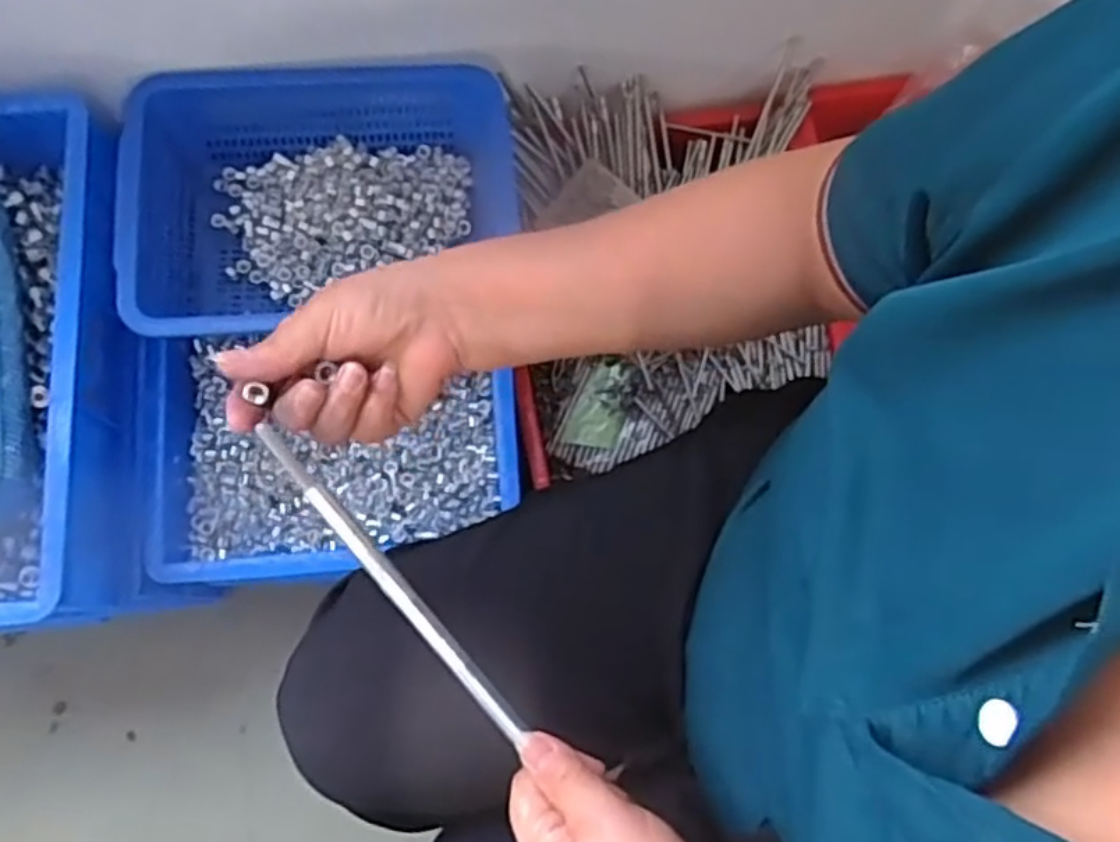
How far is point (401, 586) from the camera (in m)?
0.415
